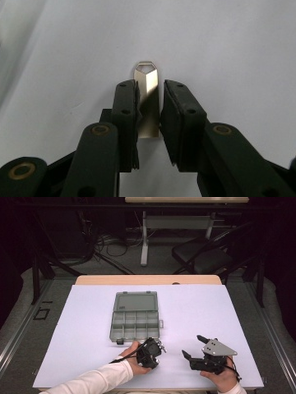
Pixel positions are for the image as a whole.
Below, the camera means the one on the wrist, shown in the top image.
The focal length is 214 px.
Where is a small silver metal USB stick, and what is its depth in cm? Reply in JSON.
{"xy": [147, 103], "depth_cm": 10.0}
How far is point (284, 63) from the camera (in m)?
0.116
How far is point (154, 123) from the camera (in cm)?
10.1
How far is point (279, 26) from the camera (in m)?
0.115
